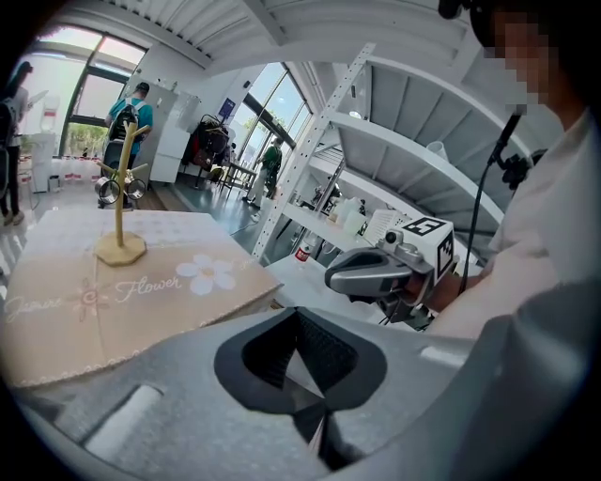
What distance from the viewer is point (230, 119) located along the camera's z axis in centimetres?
269.7

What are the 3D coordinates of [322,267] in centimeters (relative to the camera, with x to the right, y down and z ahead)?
(18.7, 23.0, 108.4)

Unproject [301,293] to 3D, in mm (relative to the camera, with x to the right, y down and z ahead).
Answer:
(17, 280, 684)

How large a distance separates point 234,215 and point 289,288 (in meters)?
2.144

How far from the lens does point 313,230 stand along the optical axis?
0.535 m

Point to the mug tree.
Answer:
(119, 203)

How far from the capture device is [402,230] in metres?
0.195

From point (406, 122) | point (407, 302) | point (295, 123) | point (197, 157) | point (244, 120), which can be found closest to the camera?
point (407, 302)

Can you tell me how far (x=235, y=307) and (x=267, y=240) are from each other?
0.332 metres

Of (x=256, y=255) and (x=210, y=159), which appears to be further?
(x=210, y=159)

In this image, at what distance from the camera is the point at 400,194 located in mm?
862

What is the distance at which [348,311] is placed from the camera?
0.712 metres

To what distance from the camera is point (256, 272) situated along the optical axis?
0.518 metres

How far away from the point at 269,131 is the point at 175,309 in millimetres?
5382

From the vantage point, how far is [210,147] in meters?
2.320

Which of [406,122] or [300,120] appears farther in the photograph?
[300,120]

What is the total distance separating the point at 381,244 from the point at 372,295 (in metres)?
0.098

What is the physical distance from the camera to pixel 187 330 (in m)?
0.219
